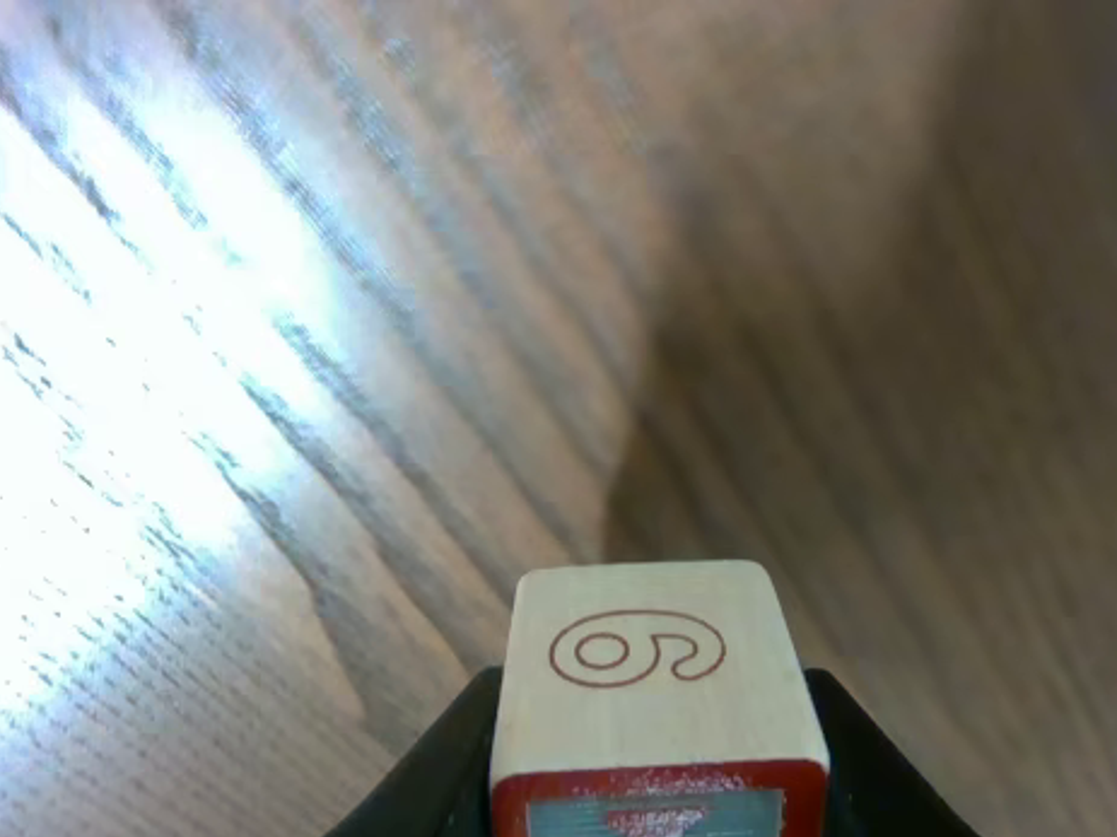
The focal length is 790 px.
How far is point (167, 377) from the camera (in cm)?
10.4
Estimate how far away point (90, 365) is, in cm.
10.2
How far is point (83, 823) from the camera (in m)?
0.129
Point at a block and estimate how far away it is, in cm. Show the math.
Location: (659, 756)
Edge pixels: (498, 715), (814, 715)
Apparent size = 814 - 498 = 316 px
Actual size ~ 3.0 cm
Distance from the camera = focal length * actual size / apparent size = 790 * 3.0 / 316 = 7.5 cm
